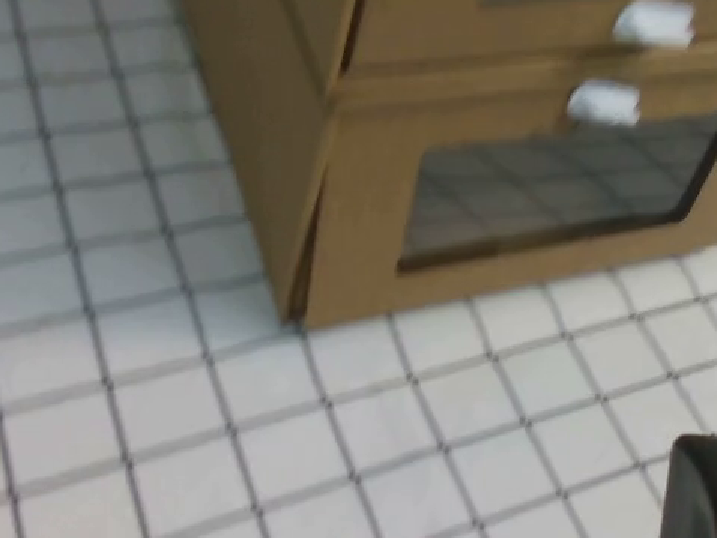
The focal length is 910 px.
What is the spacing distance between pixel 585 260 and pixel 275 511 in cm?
22.0

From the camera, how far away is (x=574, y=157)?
17.09 inches

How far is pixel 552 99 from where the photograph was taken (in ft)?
1.257

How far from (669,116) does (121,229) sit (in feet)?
0.915

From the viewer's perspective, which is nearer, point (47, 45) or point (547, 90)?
point (547, 90)

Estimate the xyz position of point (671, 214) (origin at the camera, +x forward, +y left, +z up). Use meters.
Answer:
(0.500, -0.172, 0.030)

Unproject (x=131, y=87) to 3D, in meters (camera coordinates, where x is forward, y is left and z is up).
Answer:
(0.543, 0.131, 0.105)

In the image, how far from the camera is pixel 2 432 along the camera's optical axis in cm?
40.6

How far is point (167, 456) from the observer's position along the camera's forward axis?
0.413 meters

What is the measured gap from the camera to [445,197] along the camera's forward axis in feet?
1.386

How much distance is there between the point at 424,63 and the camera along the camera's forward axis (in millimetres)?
346

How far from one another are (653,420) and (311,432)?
0.180 metres

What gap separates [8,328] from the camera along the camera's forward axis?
437 mm

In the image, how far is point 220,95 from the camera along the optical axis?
524mm

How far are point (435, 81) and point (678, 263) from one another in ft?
0.847

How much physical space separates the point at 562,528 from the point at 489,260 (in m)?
0.137

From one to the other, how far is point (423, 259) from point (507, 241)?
49 mm

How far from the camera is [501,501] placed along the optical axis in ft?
1.402

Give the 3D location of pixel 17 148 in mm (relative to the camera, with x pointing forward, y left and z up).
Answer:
(501, 182, 64)
